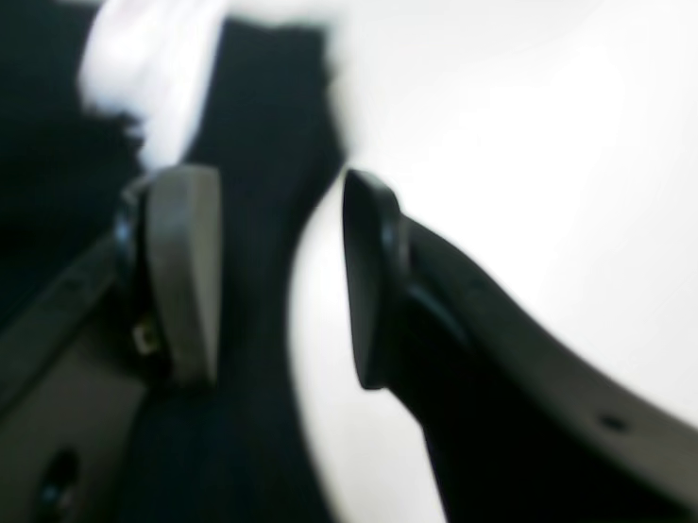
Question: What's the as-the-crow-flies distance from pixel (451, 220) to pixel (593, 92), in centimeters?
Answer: About 9.2 centimeters.

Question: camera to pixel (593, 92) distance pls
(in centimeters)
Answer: I'd say 22.7 centimeters.

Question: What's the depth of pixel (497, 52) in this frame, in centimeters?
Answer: Maybe 20.8 centimeters.

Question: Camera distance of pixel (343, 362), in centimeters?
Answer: That's 16.5 centimeters.

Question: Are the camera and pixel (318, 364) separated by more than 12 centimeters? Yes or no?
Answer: yes

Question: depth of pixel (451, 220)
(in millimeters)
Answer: The camera is 190 millimeters from pixel (451, 220).

